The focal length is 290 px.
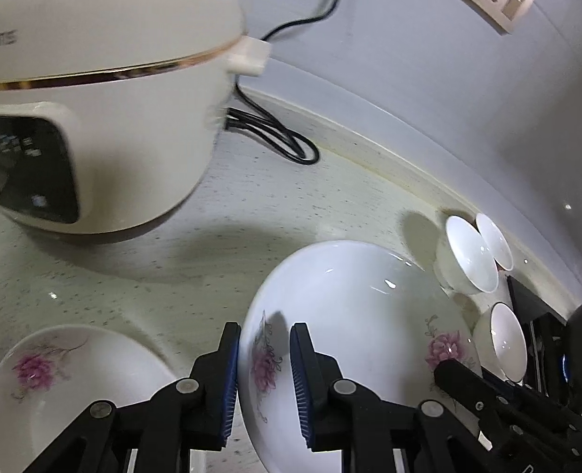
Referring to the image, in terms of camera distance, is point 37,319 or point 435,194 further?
point 435,194

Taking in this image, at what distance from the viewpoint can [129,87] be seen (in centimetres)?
10.7

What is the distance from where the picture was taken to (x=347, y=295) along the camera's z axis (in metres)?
0.153

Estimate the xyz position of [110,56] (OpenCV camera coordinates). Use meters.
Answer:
(-0.075, -0.081, 0.091)

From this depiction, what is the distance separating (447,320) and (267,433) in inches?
4.98

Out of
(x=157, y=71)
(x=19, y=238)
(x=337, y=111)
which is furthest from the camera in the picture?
(x=337, y=111)

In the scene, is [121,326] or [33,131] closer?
[33,131]

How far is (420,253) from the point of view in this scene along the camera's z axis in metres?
0.363

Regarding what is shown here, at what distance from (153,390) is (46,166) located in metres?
0.144

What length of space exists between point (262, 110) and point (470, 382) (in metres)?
0.387

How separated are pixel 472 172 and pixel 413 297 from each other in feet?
1.185

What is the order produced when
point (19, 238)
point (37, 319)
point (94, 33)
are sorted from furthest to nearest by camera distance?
point (19, 238) → point (37, 319) → point (94, 33)

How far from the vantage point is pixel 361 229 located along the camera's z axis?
0.340 m

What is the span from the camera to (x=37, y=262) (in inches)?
6.83

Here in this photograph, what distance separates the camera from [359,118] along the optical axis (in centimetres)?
38.4

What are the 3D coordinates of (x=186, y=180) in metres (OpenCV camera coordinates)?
(-0.077, -0.042, 0.203)

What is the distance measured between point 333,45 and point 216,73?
23.0cm

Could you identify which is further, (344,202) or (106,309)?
(344,202)

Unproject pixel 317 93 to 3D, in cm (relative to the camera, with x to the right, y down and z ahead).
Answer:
(3.9, -19.6, 36.3)

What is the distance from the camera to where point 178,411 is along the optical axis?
6.0 centimetres

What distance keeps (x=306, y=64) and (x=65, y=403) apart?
43.2cm

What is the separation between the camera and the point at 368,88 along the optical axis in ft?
1.138

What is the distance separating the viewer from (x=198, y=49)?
0.126 m
